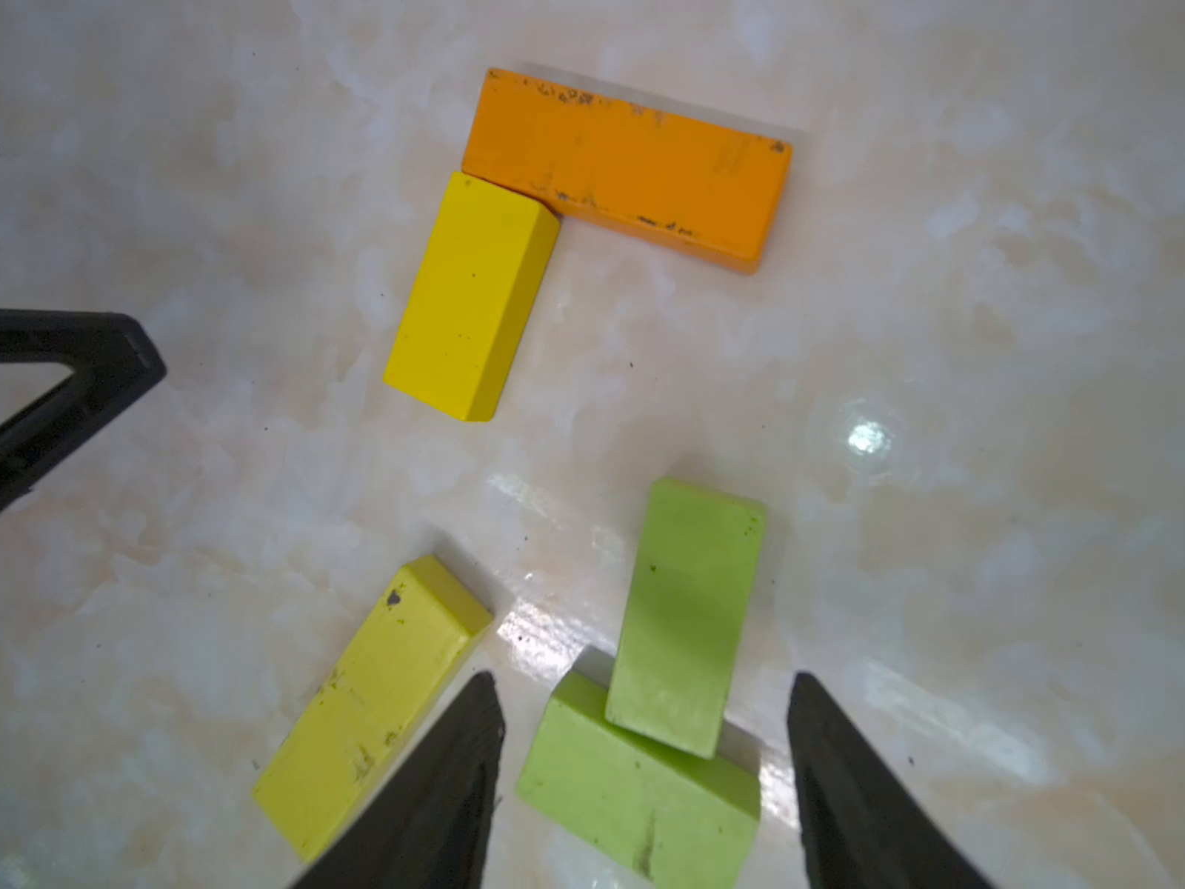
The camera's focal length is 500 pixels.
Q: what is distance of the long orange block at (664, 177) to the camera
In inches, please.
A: 5 in.
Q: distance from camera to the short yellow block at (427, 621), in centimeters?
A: 14 cm.
